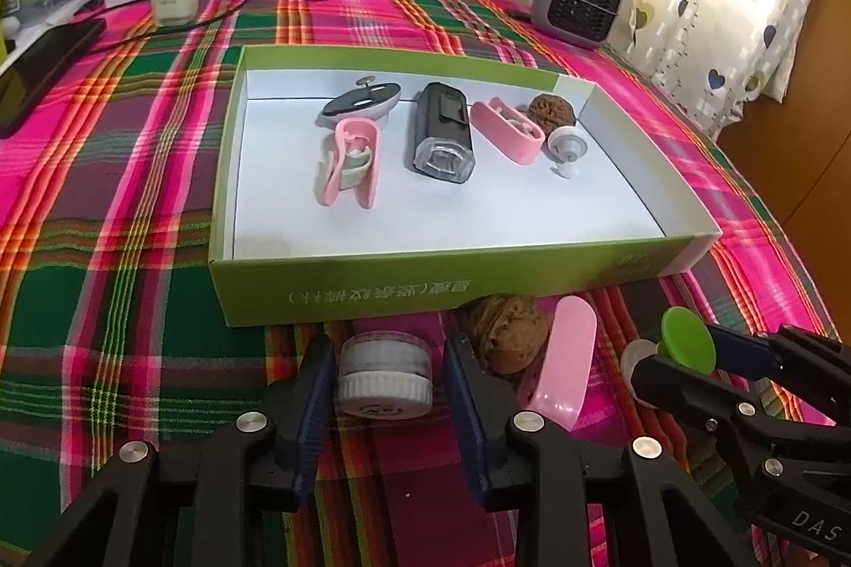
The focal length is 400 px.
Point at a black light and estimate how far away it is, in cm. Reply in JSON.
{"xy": [442, 128], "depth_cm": 18.4}
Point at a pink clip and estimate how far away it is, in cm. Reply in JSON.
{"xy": [564, 361], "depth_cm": 11.5}
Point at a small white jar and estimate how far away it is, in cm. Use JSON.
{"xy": [385, 374], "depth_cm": 10.0}
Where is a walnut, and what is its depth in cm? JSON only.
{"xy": [509, 332], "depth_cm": 12.0}
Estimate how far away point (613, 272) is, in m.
0.15
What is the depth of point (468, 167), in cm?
18.3
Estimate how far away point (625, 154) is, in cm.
22.8
